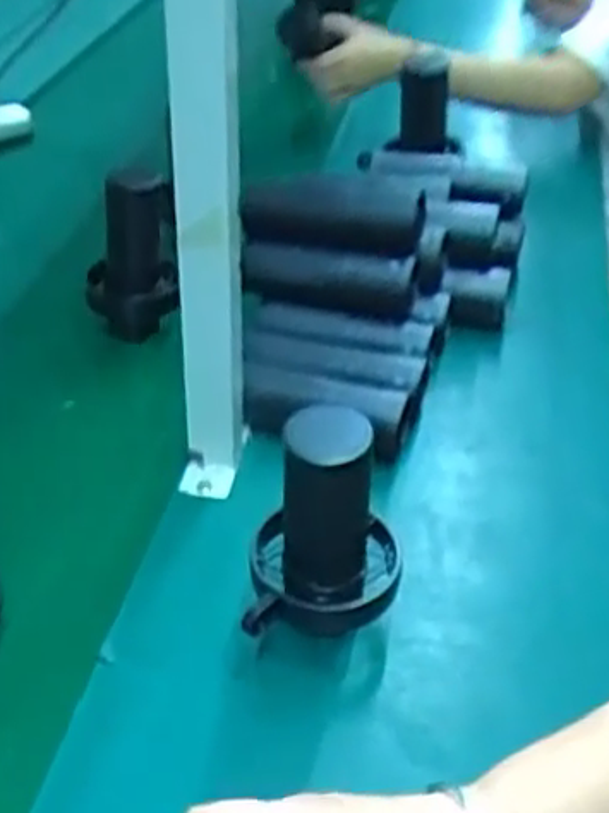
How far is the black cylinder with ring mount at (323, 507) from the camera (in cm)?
66.2
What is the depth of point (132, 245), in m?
0.975
